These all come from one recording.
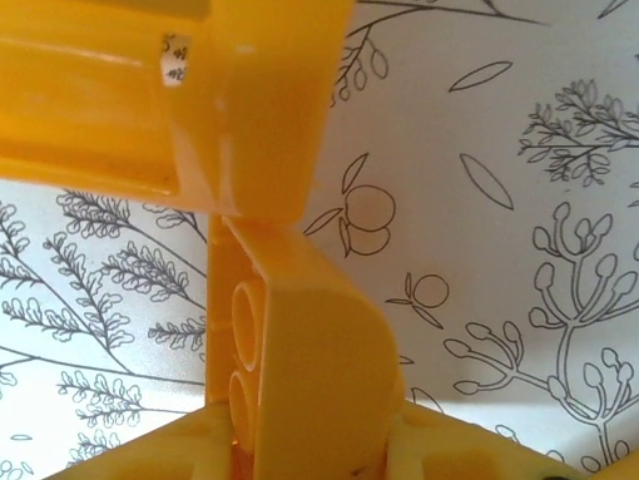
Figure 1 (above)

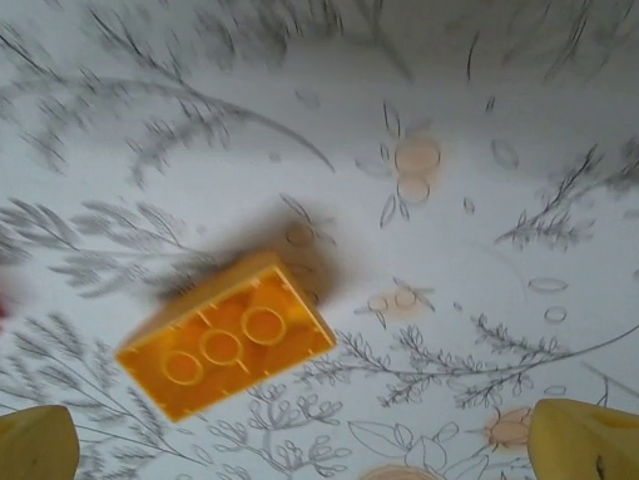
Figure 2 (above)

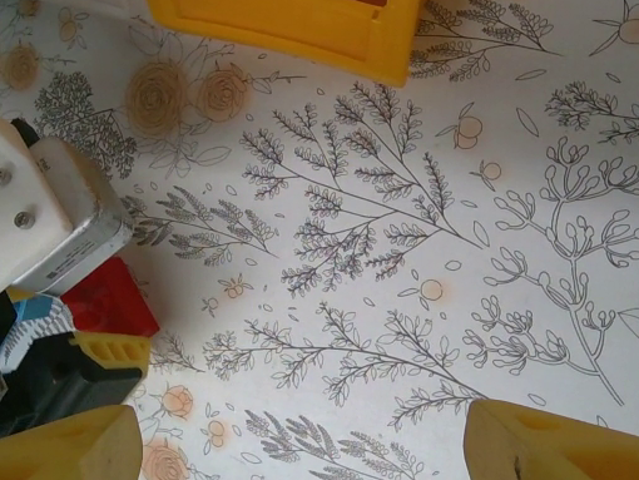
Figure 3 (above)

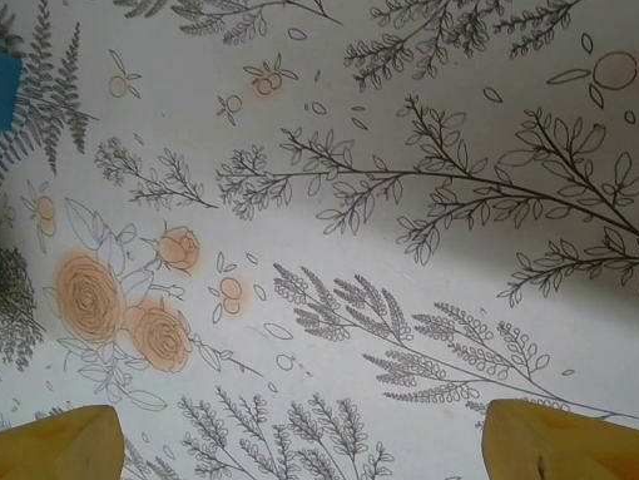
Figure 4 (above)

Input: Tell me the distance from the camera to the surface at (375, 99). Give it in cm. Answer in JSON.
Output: {"value_cm": 14.4}
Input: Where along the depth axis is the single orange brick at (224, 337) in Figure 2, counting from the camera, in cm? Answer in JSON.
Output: {"value_cm": 14.7}
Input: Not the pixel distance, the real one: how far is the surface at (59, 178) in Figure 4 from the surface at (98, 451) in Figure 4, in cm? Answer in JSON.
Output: {"value_cm": 15.2}
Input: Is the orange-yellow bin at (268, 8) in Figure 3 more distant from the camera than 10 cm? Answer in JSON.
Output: {"value": true}
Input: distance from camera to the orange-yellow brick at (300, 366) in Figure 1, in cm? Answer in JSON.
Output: {"value_cm": 6.1}
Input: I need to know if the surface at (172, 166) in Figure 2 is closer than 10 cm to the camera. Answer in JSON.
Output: {"value": false}
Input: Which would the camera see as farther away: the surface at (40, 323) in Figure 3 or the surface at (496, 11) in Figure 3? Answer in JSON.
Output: {"value": "surface at (40, 323) in Figure 3"}
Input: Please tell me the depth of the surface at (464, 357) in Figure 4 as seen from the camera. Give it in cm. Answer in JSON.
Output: {"value_cm": 14.7}
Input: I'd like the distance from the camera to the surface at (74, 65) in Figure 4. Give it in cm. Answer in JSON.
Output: {"value_cm": 18.7}
